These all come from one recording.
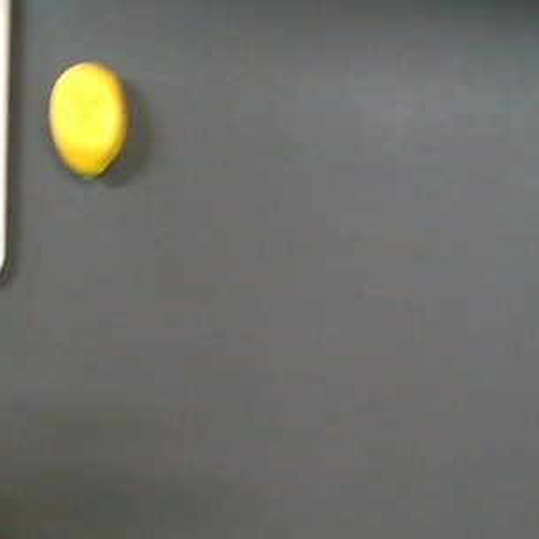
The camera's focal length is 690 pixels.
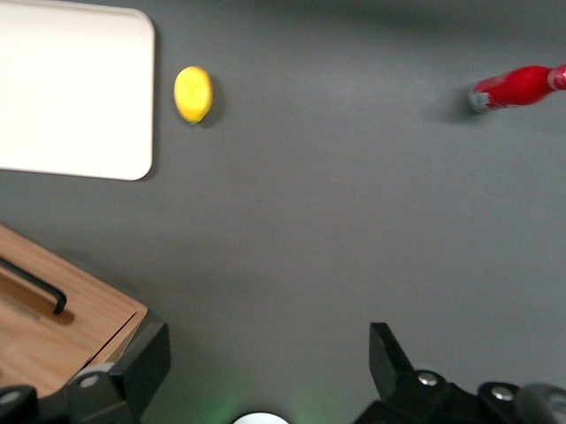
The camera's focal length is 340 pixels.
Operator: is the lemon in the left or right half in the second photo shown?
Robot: Left.
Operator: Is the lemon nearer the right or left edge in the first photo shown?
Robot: Left.
